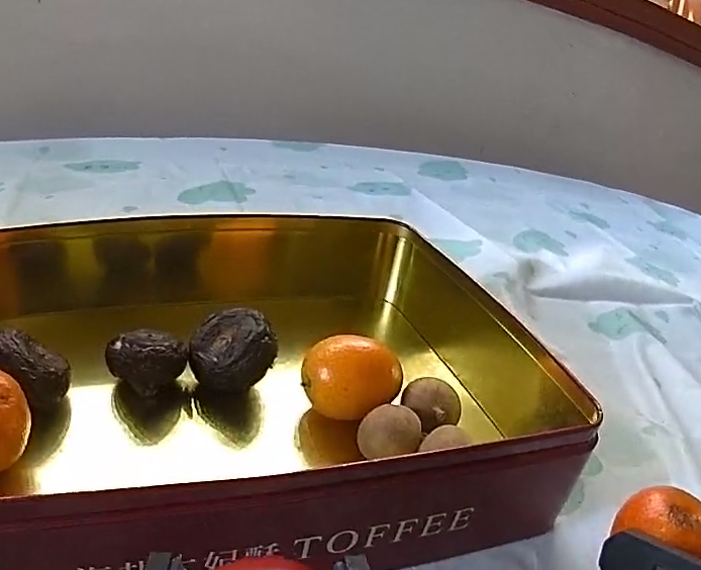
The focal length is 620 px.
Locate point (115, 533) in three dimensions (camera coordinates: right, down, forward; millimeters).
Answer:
(-56, 59, 134)

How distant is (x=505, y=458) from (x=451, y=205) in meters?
0.393

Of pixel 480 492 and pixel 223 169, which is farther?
pixel 223 169

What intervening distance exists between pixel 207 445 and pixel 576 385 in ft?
0.459

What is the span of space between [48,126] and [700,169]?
97.6 cm

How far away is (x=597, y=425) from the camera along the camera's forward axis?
7.63 inches

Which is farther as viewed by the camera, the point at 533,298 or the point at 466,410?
the point at 533,298

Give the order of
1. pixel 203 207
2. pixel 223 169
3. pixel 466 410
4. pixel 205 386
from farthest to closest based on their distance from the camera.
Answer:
1. pixel 223 169
2. pixel 203 207
3. pixel 466 410
4. pixel 205 386

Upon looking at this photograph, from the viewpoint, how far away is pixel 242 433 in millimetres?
235

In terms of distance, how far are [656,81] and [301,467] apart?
0.884 m

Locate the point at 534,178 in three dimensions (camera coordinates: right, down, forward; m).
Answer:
(0.221, -0.133, 0.719)

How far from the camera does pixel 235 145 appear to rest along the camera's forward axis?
0.611 meters

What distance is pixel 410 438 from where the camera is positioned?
0.732ft

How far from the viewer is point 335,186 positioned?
0.542 metres

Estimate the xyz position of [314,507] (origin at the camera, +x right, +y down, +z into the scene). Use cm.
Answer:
(-0.9, 5.8, 15.5)

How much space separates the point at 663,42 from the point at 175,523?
0.954 m

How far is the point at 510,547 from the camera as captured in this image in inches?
8.02

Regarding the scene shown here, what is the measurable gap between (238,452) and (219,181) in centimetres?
32.9

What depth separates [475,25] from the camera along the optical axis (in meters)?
0.747

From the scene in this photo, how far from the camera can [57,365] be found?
22.0cm

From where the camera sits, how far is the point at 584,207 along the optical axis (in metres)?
0.663

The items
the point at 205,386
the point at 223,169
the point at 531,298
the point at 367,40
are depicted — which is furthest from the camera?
the point at 367,40

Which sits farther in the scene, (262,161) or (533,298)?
(262,161)
